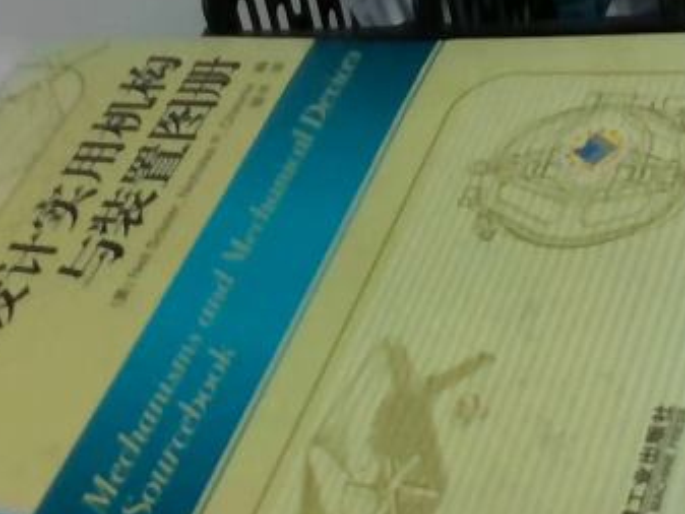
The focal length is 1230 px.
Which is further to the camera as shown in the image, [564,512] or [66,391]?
[66,391]

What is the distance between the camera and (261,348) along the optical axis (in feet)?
0.992

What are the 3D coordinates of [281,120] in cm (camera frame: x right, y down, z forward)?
(-1.7, -3.8, 35.6)

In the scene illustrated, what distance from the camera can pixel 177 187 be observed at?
0.351m

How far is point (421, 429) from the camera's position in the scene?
0.272 meters

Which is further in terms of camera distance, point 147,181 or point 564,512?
point 147,181

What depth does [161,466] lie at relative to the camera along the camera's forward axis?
0.945 ft

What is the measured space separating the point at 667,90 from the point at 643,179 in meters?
0.032

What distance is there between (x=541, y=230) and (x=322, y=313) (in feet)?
0.189

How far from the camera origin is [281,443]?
28.1cm

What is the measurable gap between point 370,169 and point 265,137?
3.7 cm

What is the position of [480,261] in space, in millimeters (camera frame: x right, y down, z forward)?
(34, 1, 300)

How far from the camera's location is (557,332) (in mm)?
278

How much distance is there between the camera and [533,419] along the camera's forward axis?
10.40 inches

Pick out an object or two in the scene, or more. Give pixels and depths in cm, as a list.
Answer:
- book (375, 328): 29.6 cm

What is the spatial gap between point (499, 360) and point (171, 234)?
106 mm

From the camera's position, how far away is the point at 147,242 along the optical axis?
0.340 meters
